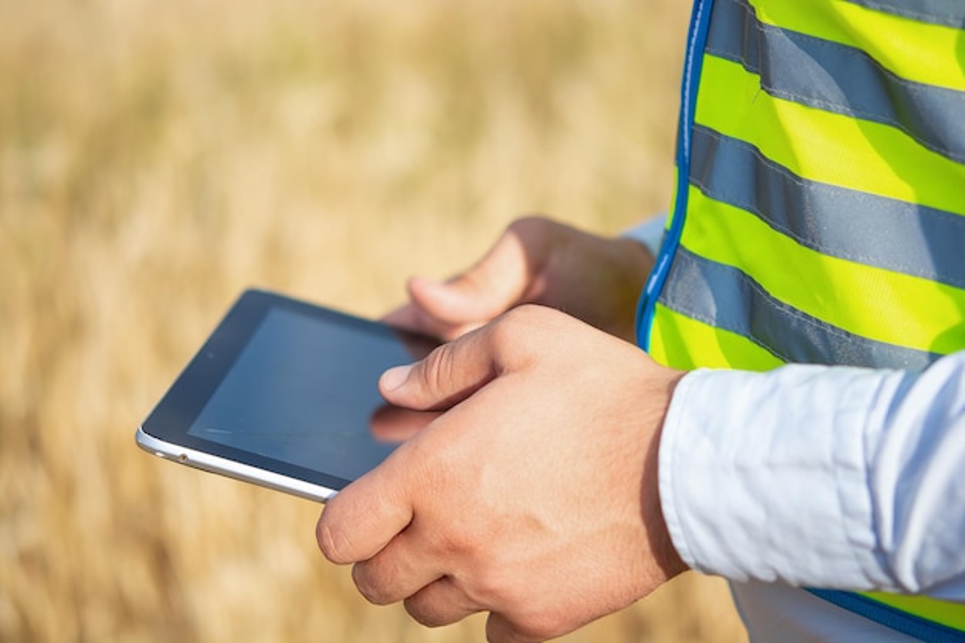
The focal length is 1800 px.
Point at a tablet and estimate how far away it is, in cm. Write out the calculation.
Pixel: (284, 398)
Edge pixels: (136, 438), (435, 343)
Apparent size = sqrt((435 - 136)^2 + (438 - 343)^2) = 314 px
True size ≈ 13.0 cm
Depth = focal length * true size / apparent size = 1800 * 13.0 / 314 = 74.5 cm
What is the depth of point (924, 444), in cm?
55.1
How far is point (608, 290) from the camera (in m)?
0.803
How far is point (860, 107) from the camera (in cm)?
61.1
